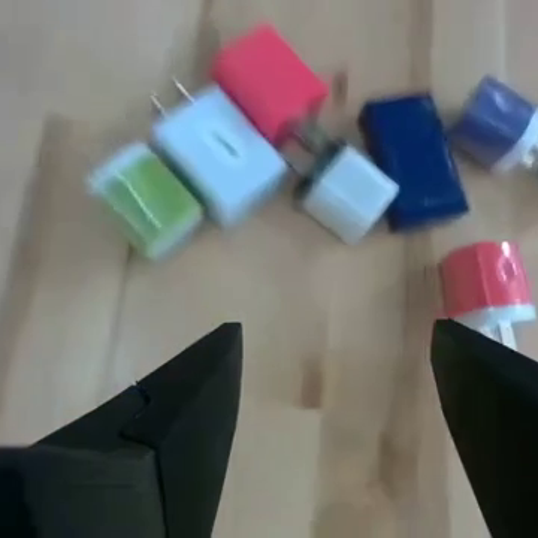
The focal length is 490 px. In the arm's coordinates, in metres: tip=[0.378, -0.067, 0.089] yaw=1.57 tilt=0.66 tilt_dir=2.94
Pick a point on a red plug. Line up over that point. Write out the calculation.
Red plug: pixel (484, 277)
Where the gripper would land: (290, 374)
Error right in the image ~ 0.076 m
Error up in the image ~ 0.038 m
Image right, in the arm's axes = (cos(yaw), sin(yaw)) = (cos(1.57), sin(1.57)) = (0.001, 1.000)
Image up, in the arm's axes = (-sin(yaw), cos(yaw)) = (-1.000, 0.001)
Move = error right * image right + error up * image up = 0.076 * (0.001, 1.000) + 0.038 * (-1.000, 0.001) = (-0.038, 0.076) m
New position = tip + move = (0.378, -0.067) + (-0.038, 0.076) = (0.340, 0.009) m
Distance to move = sqrt((-0.038)**2 + 0.076**2) = 0.085 m
Lined up before the move (within 0.02 m)? 0.085 >= 0.02, so no
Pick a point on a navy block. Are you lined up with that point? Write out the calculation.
Navy block: pixel (417, 138)
Where the gripper would land: (290, 374)
Error right in the image ~ 0.055 m
Error up in the image ~ 0.105 m
Image right, in the arm's axes = (cos(yaw), sin(yaw)) = (cos(1.57), sin(1.57)) = (0.001, 1.000)
Image up, in the arm's axes = (-sin(yaw), cos(yaw)) = (-1.000, 0.001)
Move = error right * image right + error up * image up = 0.055 * (0.001, 1.000) + 0.105 * (-1.000, 0.001) = (-0.105, 0.055) m
New position = tip + move = (0.378, -0.067) + (-0.105, 0.055) = (0.273, -0.012) m
Distance to move = sqrt((-0.105)**2 + 0.055**2) = 0.119 m
Lined up (within 0.02 m)? 0.119 >= 0.02, so no
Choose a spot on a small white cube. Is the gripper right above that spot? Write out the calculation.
Small white cube: pixel (350, 196)
Where the gripper would land: (290, 374)
Error right in the image ~ 0.019 m
Error up in the image ~ 0.068 m
Image right, in the arm's axes = (cos(yaw), sin(yaw)) = (cos(1.57), sin(1.57)) = (0.001, 1.000)
Image up, in the arm's axes = (-sin(yaw), cos(yaw)) = (-1.000, 0.001)
Move = error right * image right + error up * image up = 0.019 * (0.001, 1.000) + 0.068 * (-1.000, 0.001) = (-0.068, 0.019) m
New position = tip + move = (0.378, -0.067) + (-0.068, 0.019) = (0.310, -0.048) m
Distance to move = sqrt((-0.068)**2 + 0.019**2) = 0.071 m
Lined up (within 0.02 m)? 0.071 >= 0.02, so no
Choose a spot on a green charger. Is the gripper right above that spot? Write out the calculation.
Green charger: pixel (144, 198)
Where the gripper would land: (290, 374)
Error right in the image ~ -0.060 m
Error up in the image ~ 0.061 m
Image right, in the arm's axes = (cos(yaw), sin(yaw)) = (cos(1.57), sin(1.57)) = (0.001, 1.000)
Image up, in the arm's axes = (-sin(yaw), cos(yaw)) = (-1.000, 0.001)
Move = error right * image right + error up * image up = -0.060 * (0.001, 1.000) + 0.061 * (-1.000, 0.001) = (-0.061, -0.060) m
New position = tip + move = (0.378, -0.067) + (-0.061, -0.060) = (0.317, -0.127) m
Distance to move = sqrt((-0.061)**2 + (-0.060)**2) = 0.086 m
Lined up (within 0.02 m)? 0.086 >= 0.02, so no
